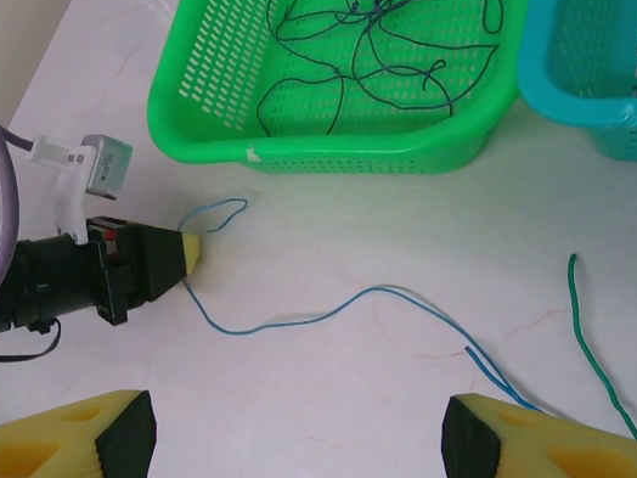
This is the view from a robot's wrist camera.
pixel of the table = x=306, y=439
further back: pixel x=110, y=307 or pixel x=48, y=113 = Pixel x=48, y=113
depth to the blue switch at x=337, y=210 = Not in the image
